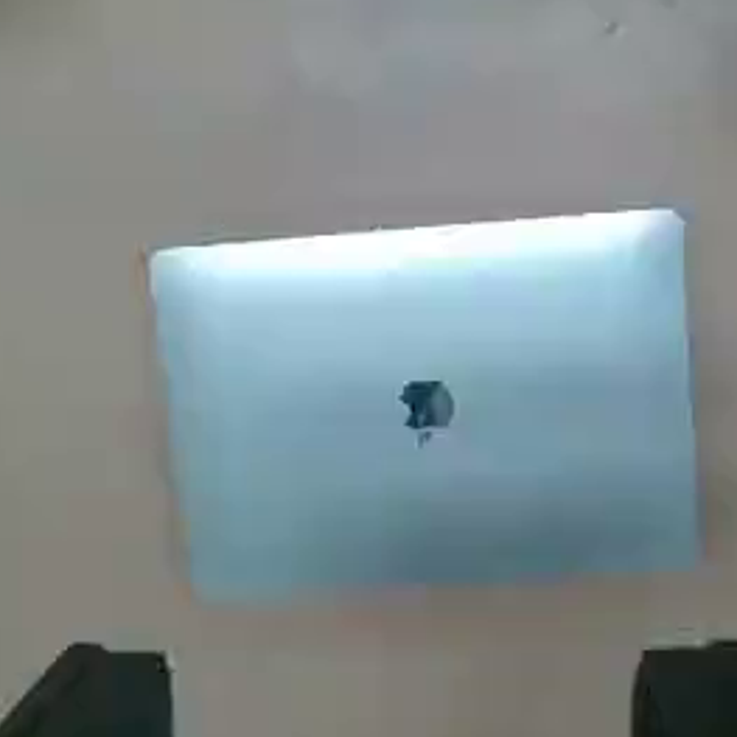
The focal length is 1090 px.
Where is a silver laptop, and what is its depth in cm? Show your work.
Pixel: (449, 404)
Edge pixels: (173, 428), (690, 387)
Apparent size = √((690 − 173)² + (428 − 387)²) = 519 px
Physical size ≈ 30.2 cm
Distance = focal length × physical size / apparent size = 1090 × 30.2 / 519 = 63.4 cm
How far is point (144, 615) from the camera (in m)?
0.661
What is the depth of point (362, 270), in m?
0.619
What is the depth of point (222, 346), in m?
0.628
